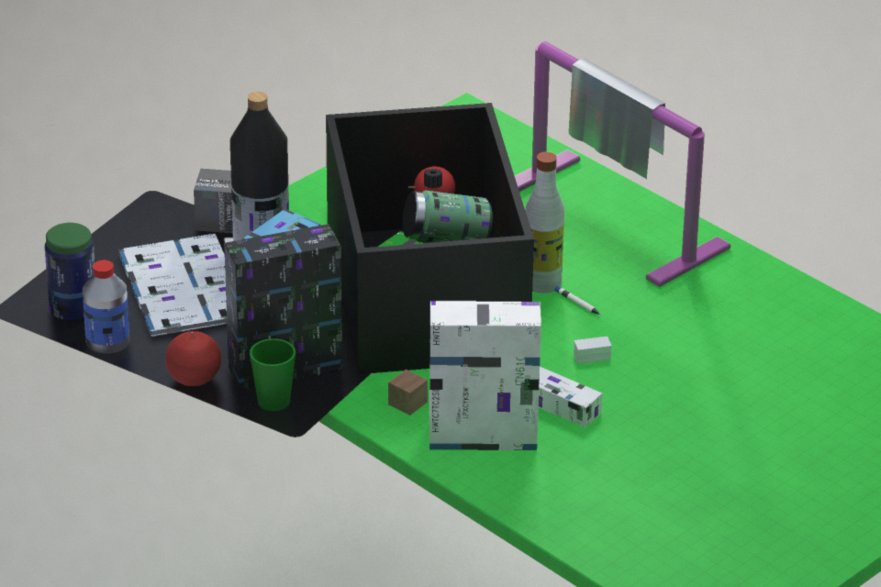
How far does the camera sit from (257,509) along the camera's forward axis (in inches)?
234.50

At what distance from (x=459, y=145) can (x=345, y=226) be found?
0.309m

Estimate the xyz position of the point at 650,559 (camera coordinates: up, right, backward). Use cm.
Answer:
(-36.9, 29.0, -444.5)

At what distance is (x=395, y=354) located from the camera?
4.776 meters

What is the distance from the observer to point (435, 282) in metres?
4.712

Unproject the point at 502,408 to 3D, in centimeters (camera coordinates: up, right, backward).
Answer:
(-16.5, 8.9, -459.8)

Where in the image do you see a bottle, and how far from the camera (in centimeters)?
(105, 310), 477.8 centimeters

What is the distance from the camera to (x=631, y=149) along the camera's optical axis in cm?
499.4

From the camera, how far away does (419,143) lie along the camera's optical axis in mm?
5009

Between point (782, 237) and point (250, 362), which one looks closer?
point (250, 362)

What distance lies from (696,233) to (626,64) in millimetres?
2317

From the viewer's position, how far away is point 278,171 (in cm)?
487.5

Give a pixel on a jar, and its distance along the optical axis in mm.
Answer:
(68,269), 4829 mm

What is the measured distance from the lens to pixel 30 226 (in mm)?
6711

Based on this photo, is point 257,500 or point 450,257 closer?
point 450,257

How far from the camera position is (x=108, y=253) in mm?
5040

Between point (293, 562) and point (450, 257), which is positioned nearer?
point (450, 257)

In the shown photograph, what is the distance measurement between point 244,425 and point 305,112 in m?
1.131

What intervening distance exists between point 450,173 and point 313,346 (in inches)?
15.81
